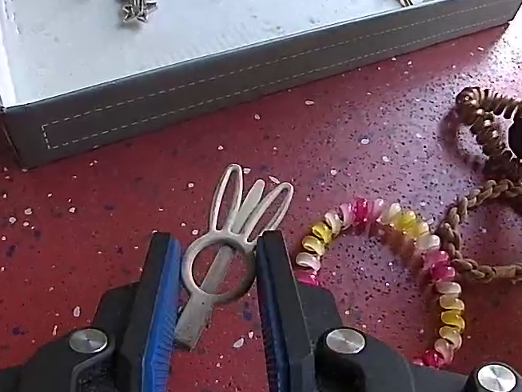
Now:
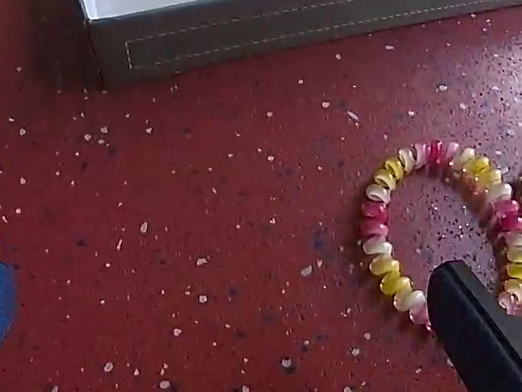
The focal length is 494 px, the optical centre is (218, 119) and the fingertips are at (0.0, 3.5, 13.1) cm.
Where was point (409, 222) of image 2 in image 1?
[336, 285]
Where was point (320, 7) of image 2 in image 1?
[237, 72]
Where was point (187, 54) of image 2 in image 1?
[104, 130]
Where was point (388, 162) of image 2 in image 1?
[314, 228]
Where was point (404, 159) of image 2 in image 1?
[330, 222]
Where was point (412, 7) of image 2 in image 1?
[331, 61]
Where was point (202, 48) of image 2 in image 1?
[119, 122]
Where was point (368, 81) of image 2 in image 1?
[288, 141]
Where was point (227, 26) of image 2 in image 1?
[143, 100]
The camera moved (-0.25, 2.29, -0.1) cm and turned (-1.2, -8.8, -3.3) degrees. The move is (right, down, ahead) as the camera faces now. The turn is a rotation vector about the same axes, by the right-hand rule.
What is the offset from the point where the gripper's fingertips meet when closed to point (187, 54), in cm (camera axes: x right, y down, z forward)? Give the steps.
In image 1: (104, 130)
Lens distortion: small
With the camera's turn undone = (104, 130) rotated by (1.2, 8.8, 3.3) degrees = (182, 115)
Parallax in y = 115 - 54 = 61 px
Pixels from centre = 115 - 119 = -4 px
Depth = (focal length * move down - pixels from centre * move ahead) / parallax = (494 * 2.29 - (-4) * (-0.1)) / 61 = (1131.26 - 0.4) / 61 = 1130.86 / 61 = 18.5 cm
Right of the camera = (x - centre x) * depth / focal length = (187 - 218) * 18.5 / 494 = -1.2 cm
Down from the camera = (y - centre y) * depth / focal length = (54 - 119) * 18.5 / 494 = -2.4 cm
Offset = (right, down, depth) - fingertips = (-1.2, -2.4, 18.5) - (0.0, 3.5, 13.1) = (-1.2, -5.9, 5.4) cm
Between the fingers? no
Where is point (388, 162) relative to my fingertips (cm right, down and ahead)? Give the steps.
In image 1: (314, 228)
Lens distortion: small
With the camera's turn undone = (314, 228) rotated by (1.2, 8.8, 3.3) degrees = (389, 229)
Parallax in y = 229 - 162 = 67 px
Pixels from centre = 229 - 119 = 110 px
Depth = (focal length * move down - pixels from centre * move ahead) / parallax = (494 * 2.29 - 110 * (-0.1)) / 67 = (1131.26 - (-11)) / 67 = 1142.26 / 67 = 17.0 cm
Right of the camera ~ 6.1 cm
Down from the camera ~ 1.5 cm
Offset = (right, down, depth) - fingertips = (6.1, 1.5, 17.0) - (0.0, 3.5, 13.1) = (6.1, -2.0, 3.9) cm
Between the fingers? no
